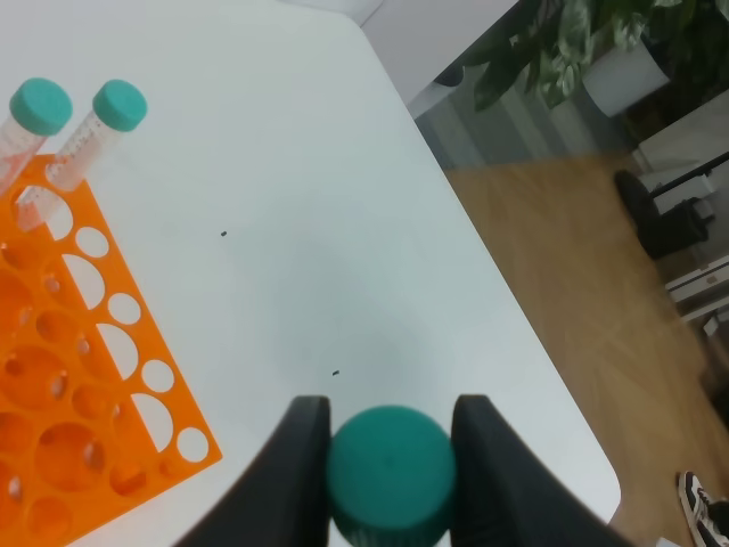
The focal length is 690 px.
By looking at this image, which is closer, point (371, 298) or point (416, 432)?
point (416, 432)

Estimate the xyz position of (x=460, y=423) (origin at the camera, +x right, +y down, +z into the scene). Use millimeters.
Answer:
(14, 23, 109)

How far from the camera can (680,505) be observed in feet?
7.979

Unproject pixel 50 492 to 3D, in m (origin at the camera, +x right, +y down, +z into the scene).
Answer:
(-0.126, 0.085, 0.275)

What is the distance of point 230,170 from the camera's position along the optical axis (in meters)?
0.506

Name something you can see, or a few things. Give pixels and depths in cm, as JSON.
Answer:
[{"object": "teal cap", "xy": [392, 474], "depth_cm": 10.6}]

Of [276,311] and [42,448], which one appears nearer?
[42,448]

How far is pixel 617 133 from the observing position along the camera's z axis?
4282 millimetres

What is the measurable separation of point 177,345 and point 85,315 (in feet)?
0.284

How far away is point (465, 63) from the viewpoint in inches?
60.12

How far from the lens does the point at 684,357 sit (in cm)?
317.8

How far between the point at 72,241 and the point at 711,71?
14.571ft

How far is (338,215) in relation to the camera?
0.573 metres

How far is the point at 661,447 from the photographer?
2.534 metres

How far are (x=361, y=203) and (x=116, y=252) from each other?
0.987 feet

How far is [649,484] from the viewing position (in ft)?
7.631

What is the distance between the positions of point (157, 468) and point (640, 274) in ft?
10.812

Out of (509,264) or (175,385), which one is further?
(509,264)
